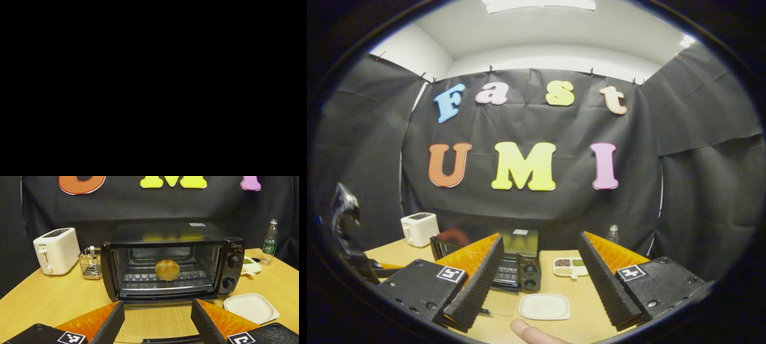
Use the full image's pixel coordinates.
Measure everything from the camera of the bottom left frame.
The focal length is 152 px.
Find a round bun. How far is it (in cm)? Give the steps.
Location: (168, 270)
Endpoints: (154, 270), (179, 270)
Size in pixels = 179 - 154 = 25 px
Actual size ≈ 6.4 cm
Depth = focal length · actual size / size in pixels = 152 · 6.4 / 25 = 38.9 cm
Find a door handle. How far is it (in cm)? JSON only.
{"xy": [170, 340], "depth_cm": 21.8}
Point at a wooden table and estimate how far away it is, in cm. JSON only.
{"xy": [49, 301], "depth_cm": 30.8}
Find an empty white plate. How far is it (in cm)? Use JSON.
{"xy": [251, 307], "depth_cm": 29.4}
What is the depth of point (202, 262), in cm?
43.3
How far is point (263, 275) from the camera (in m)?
0.441
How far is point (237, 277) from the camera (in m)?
0.334
